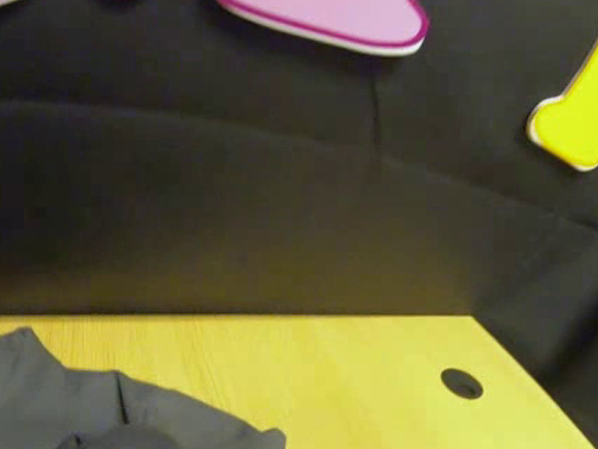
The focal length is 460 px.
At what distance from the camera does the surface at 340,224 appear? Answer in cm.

35.2 cm

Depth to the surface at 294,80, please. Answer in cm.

27.0 cm

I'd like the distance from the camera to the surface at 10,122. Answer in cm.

23.1 cm

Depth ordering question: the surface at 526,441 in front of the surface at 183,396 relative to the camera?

nope

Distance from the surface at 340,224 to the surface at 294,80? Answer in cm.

13.6 cm

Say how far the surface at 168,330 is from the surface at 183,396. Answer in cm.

9.4 cm

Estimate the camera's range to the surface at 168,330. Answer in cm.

38.8 cm

